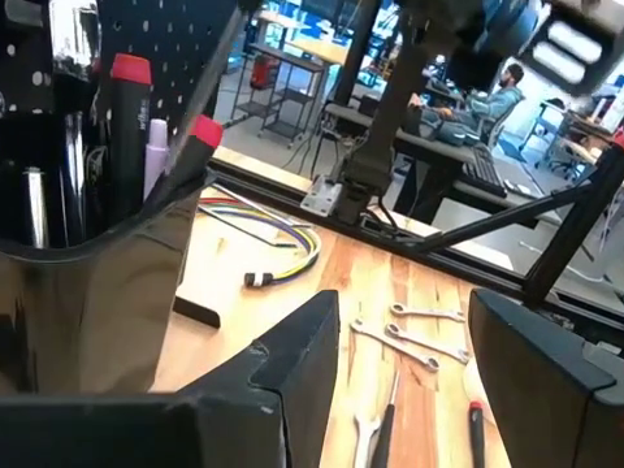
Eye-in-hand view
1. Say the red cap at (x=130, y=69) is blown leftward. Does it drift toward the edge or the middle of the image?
the edge
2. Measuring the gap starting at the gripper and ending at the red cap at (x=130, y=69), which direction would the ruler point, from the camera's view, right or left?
left
